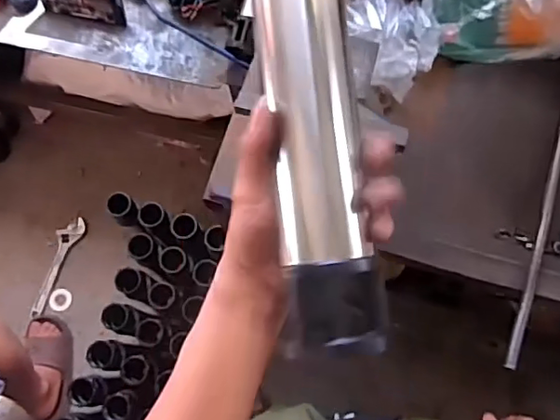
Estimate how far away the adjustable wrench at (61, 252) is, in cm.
153.3
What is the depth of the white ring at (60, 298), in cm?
151.3
